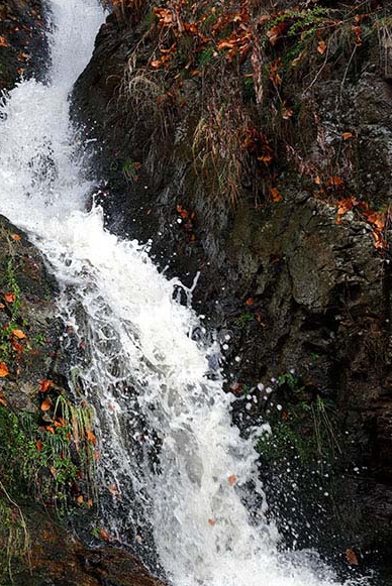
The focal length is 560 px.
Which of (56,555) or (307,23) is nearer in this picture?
(56,555)

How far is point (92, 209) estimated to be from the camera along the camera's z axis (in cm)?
683

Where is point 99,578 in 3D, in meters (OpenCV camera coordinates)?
(-0.60, 1.77, 3.37)

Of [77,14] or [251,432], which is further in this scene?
[77,14]

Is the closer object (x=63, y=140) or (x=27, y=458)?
(x=27, y=458)

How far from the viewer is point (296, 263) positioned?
16.7 ft

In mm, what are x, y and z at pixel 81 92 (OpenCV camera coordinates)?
(-1730, -3016, 8380)

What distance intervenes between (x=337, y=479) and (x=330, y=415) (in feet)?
1.69

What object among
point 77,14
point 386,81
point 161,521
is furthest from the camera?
point 77,14

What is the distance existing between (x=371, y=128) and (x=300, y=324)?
186 centimetres

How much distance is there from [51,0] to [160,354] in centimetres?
865

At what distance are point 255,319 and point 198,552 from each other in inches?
82.2

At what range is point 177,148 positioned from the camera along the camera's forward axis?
6489 mm

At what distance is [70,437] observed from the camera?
4141 millimetres

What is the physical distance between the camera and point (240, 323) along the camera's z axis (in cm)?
533

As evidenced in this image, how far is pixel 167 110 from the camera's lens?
6.76 m

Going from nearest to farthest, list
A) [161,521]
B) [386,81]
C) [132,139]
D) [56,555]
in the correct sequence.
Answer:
[56,555] → [161,521] → [386,81] → [132,139]

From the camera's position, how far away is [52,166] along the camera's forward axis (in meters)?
7.48

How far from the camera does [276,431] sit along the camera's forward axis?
4.84 metres

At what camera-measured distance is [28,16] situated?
9821 mm

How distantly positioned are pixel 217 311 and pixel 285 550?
7.24 feet

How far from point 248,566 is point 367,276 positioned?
2.49 metres

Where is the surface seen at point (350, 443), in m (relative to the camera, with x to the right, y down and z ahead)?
(1.24, 1.22, 4.60)
